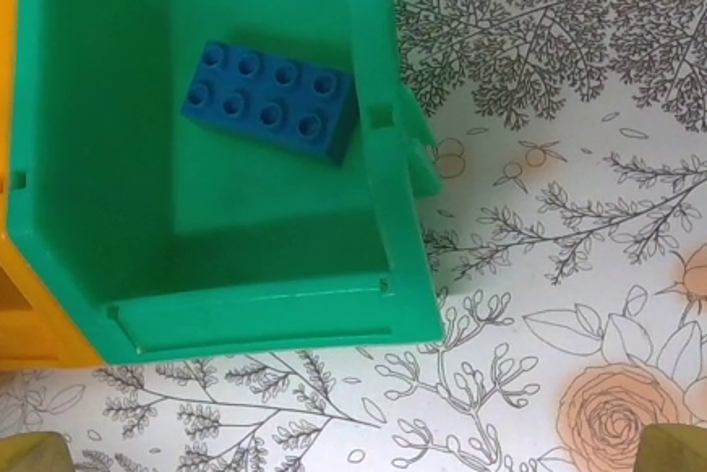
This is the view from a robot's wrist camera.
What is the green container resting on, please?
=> A floral-patterned surface
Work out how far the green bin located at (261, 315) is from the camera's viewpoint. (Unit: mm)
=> 200
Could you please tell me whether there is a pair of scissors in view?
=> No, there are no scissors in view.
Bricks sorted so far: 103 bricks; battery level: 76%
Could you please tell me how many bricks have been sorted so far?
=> 103 bricks
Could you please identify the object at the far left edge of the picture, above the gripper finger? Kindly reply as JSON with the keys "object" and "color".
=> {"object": "bin", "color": "orange"}
